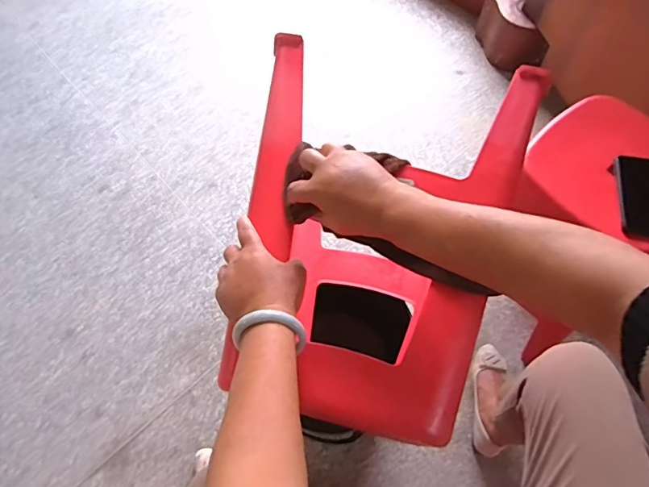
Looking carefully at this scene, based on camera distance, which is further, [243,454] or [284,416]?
[284,416]

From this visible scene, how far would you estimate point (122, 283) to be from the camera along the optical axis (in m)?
1.243

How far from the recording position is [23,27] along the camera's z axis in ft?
5.621

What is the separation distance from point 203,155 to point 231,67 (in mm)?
362

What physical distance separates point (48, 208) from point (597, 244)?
1.437m

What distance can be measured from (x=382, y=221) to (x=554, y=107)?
1219 millimetres

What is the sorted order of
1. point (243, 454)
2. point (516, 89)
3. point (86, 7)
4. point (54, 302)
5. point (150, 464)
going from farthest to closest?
point (86, 7)
point (54, 302)
point (150, 464)
point (516, 89)
point (243, 454)

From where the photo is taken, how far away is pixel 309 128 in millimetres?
1429

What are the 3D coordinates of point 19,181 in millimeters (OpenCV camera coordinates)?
(-911, -187, 1394)

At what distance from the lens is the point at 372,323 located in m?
1.035

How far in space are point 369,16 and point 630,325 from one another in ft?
5.329

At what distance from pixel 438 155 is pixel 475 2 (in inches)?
26.71

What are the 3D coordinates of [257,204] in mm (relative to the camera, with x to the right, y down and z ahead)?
(-85, -50, 591)

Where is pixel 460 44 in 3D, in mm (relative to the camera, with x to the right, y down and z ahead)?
(476, -695, 1628)

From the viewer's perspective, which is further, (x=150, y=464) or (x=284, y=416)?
(x=150, y=464)

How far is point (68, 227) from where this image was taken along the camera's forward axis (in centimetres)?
133.3

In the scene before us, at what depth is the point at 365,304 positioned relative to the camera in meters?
1.036

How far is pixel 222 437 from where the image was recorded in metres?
0.365

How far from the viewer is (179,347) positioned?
117.7 cm

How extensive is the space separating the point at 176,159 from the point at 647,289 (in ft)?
4.402

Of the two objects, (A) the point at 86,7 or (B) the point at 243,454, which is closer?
(B) the point at 243,454

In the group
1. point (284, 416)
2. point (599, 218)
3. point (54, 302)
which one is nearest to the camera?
point (284, 416)

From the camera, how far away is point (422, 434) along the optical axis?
0.501 m
